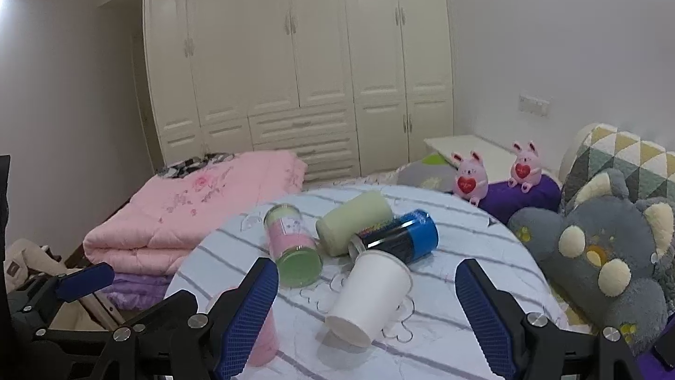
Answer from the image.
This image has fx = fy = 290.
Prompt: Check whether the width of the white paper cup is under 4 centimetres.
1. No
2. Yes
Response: 1. No

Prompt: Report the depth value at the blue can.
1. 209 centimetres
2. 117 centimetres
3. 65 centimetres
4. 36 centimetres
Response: 4. 36 centimetres

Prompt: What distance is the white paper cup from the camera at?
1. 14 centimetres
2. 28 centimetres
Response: 2. 28 centimetres

